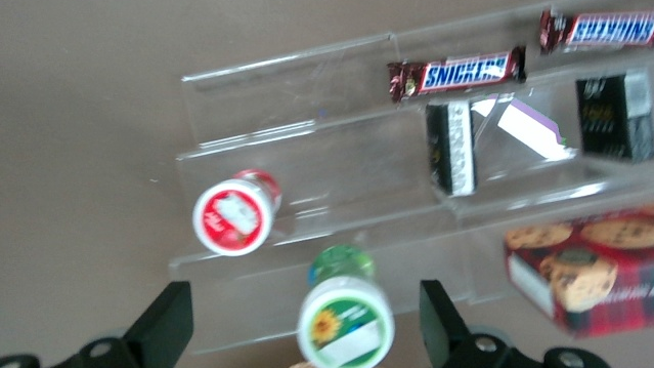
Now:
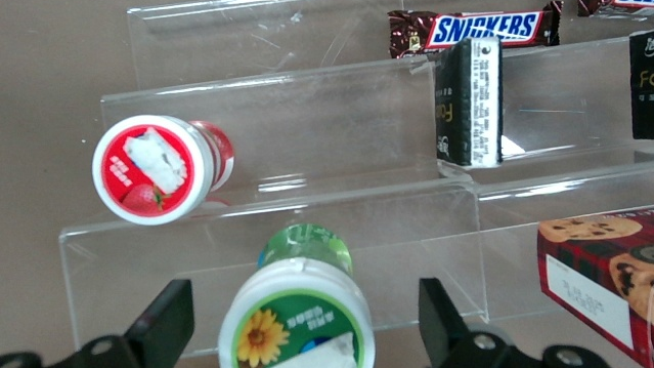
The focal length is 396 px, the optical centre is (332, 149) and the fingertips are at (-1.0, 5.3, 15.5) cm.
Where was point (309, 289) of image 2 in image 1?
[350, 297]
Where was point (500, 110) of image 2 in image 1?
[473, 153]
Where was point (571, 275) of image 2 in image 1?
[522, 270]
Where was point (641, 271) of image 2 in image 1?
[555, 270]
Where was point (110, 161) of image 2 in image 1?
[205, 216]
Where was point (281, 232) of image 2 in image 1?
[323, 252]
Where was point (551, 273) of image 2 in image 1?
[511, 269]
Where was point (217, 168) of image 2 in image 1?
[273, 208]
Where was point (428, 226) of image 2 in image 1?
[426, 238]
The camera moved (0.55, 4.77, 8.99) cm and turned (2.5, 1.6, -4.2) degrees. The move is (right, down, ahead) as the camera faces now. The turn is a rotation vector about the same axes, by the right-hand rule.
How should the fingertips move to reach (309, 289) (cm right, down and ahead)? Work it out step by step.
Same point in image 1: (350, 297)
Lens distortion: small
With the camera's turn undone = (350, 297) rotated by (-2.5, -1.6, 4.2) degrees = (327, 317)
Shift in y = 317 - 289 = 28 px
Pixels from centre = 317 - 149 = 168 px
Depth = (focal length · move down - pixels from centre · move ahead) / shift = (396 · 4.77 - 168 · 8.99) / 28 = (1888.92 - 1510.32) / 28 = 378.6 / 28 = 13.5 cm
Right of the camera = (x - centre x) · depth / focal length = (309 - 332) · 13.5 / 396 = -0.8 cm
Down from the camera = (y - centre y) · depth / focal length = (289 - 149) · 13.5 / 396 = 4.8 cm
Offset = (right, down, depth) - fingertips = (-0.8, 4.8, 13.5) - (-1.0, 5.3, 15.5) = (0.2, -0.5, -2.0) cm
Between the fingers? yes
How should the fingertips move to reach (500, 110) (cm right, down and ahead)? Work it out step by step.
Same point in image 1: (473, 153)
Lens distortion: small
With the camera's turn undone = (473, 153) rotated by (-2.5, -1.6, 4.2) degrees = (460, 180)
Shift in y = 180 - 110 = 70 px
Pixels from centre = 180 - 149 = 31 px
Depth = (focal length · move down - pixels from centre · move ahead) / shift = (396 · 4.77 - 31 · 8.99) / 70 = (1888.92 - 278.69) / 70 = 1610.23 / 70 = 23.0 cm
Right of the camera = (x - centre x) · depth / focal length = (500 - 332) · 23.0 / 396 = 9.8 cm
Down from the camera = (y - centre y) · depth / focal length = (110 - 149) · 23.0 / 396 = -2.3 cm
Offset = (right, down, depth) - fingertips = (9.8, -2.3, 23.0) - (-1.0, 5.3, 15.5) = (10.8, -7.6, 7.5) cm
Between the fingers? no
